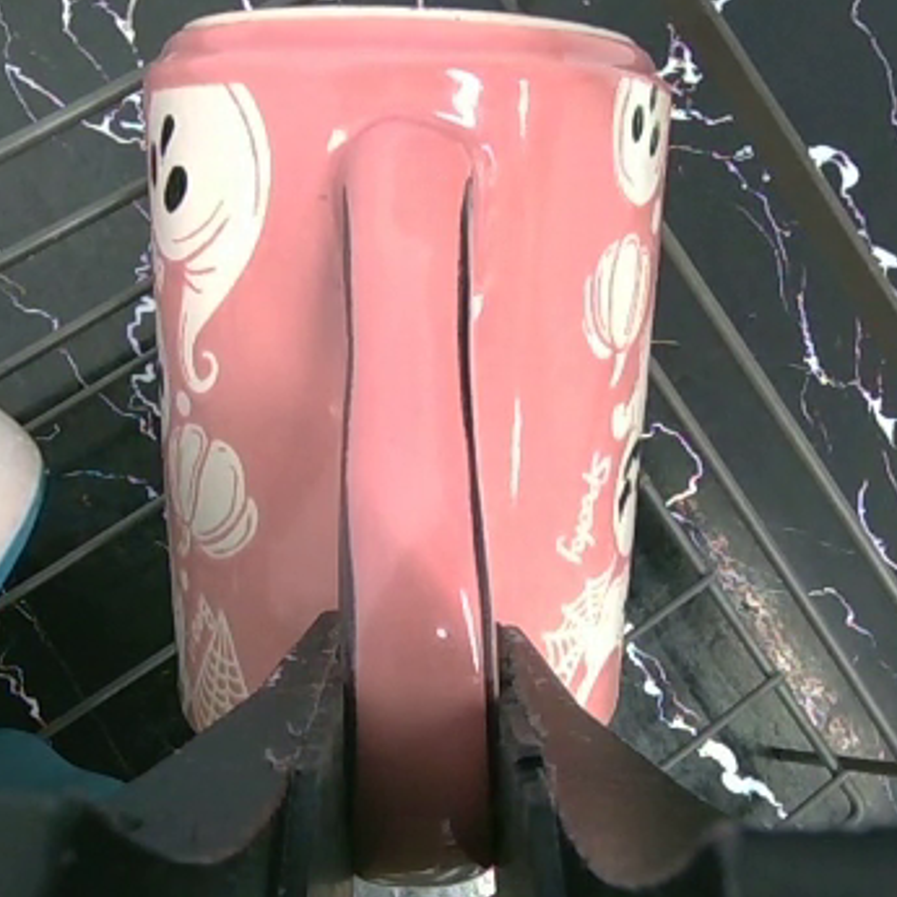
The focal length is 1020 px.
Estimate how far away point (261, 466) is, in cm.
14.7
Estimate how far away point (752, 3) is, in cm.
30.6
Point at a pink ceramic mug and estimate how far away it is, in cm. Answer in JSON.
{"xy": [409, 198], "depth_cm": 12.6}
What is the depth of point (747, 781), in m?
0.274
